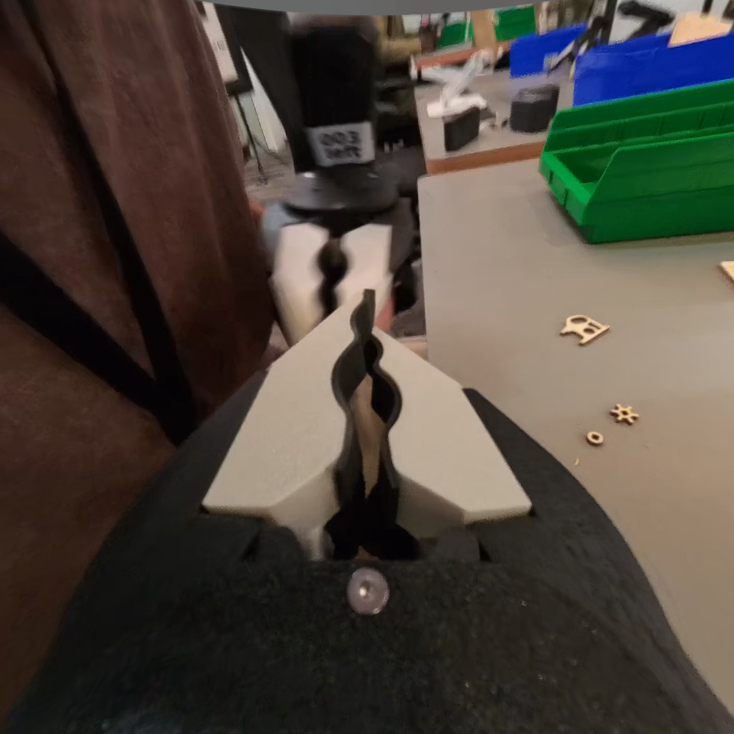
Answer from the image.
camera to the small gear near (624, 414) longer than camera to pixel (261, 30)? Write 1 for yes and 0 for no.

0

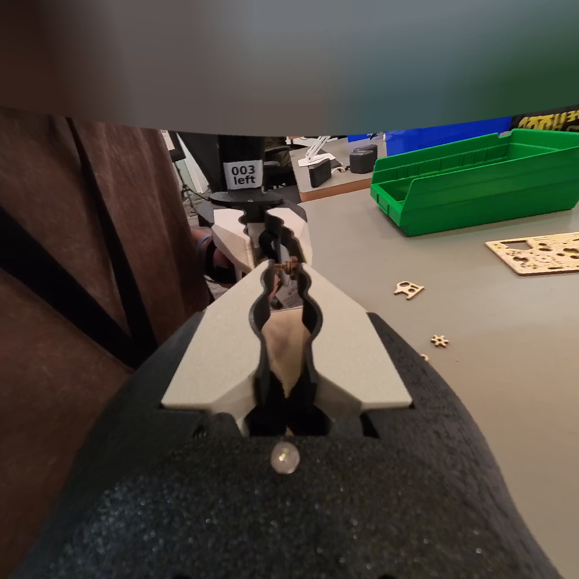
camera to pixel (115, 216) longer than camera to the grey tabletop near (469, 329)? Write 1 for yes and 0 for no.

0

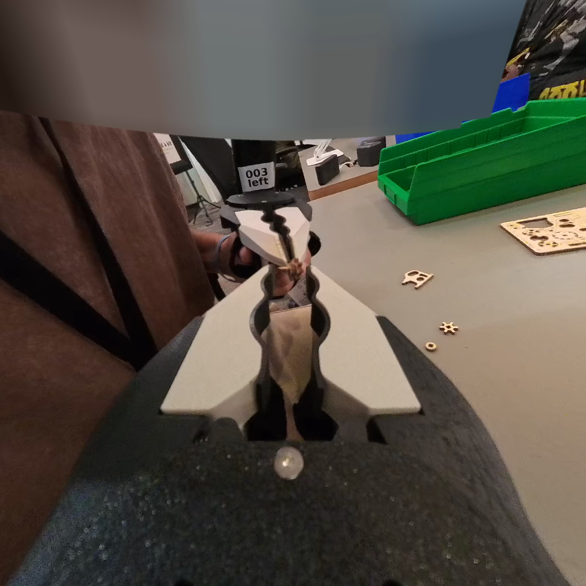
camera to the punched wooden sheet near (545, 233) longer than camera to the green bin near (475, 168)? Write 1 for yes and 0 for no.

0

